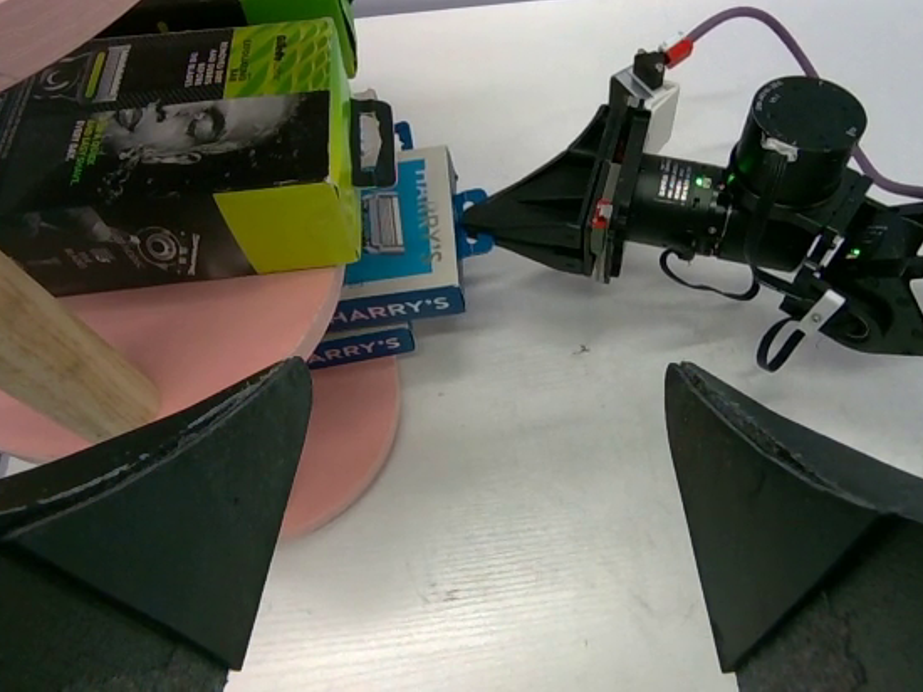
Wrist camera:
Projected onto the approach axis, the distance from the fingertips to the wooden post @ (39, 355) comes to 0.025 m.
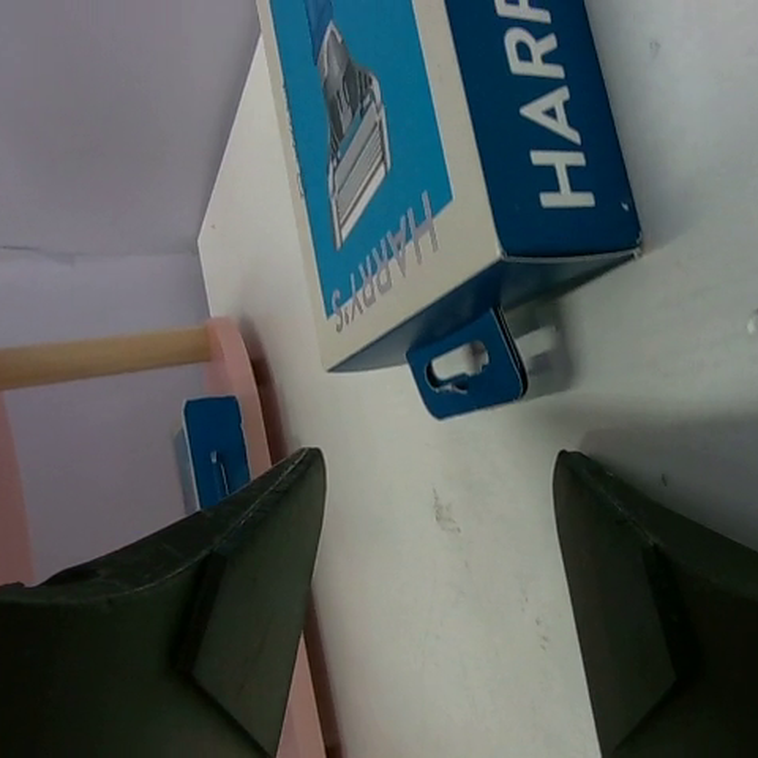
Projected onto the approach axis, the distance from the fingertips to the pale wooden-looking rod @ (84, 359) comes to 0.213 m.
